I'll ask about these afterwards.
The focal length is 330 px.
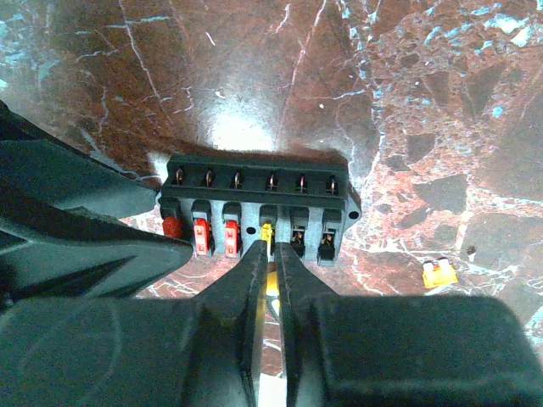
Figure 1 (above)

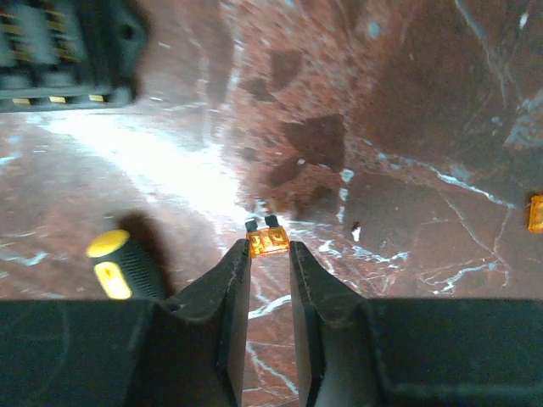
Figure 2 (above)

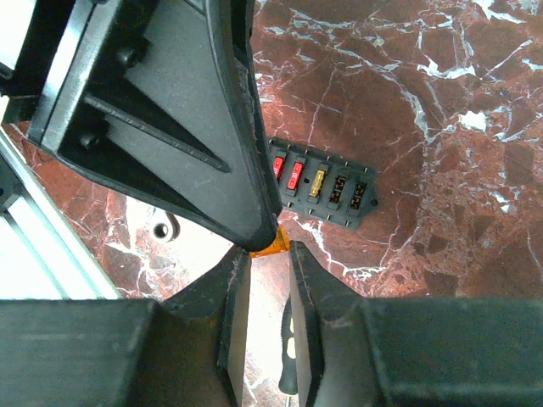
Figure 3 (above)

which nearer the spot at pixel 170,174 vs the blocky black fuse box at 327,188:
the spot at pixel 170,174
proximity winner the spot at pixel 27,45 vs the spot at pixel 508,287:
the spot at pixel 27,45
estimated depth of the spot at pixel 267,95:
11.0 inches
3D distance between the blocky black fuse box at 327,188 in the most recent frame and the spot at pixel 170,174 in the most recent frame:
5.7 inches
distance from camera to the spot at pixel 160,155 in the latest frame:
4.5 inches
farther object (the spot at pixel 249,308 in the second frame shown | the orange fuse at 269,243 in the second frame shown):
the spot at pixel 249,308 in the second frame shown
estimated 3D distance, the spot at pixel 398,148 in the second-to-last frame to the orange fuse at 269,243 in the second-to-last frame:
2.7 inches
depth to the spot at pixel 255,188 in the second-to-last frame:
6.1 inches
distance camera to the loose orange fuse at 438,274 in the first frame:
8.0 inches
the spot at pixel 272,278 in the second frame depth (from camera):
7.0 inches
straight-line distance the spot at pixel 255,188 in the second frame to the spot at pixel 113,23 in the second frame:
3.3 inches
